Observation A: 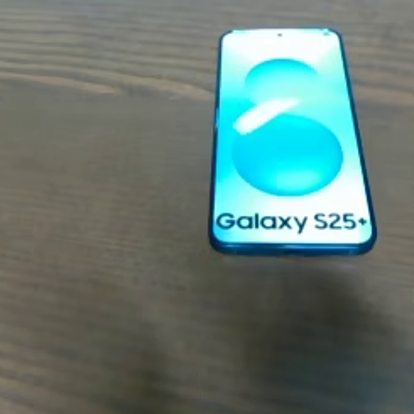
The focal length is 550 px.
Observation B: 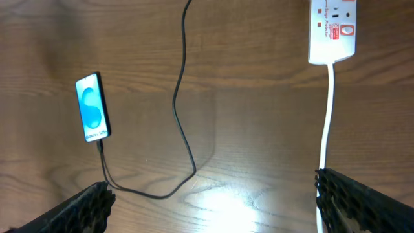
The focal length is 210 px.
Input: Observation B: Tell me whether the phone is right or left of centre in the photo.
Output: Left
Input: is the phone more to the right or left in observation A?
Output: Right
